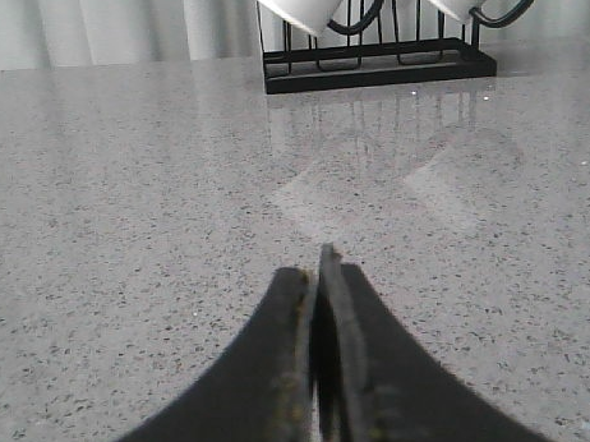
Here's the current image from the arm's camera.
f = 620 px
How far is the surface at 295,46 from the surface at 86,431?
Approximately 22.3 inches
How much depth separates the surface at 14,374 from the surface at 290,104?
Approximately 12.0 inches
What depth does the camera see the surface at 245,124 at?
Approximately 20.4 inches
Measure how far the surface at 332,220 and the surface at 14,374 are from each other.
Approximately 6.8 inches
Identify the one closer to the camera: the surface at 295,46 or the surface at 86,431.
The surface at 86,431
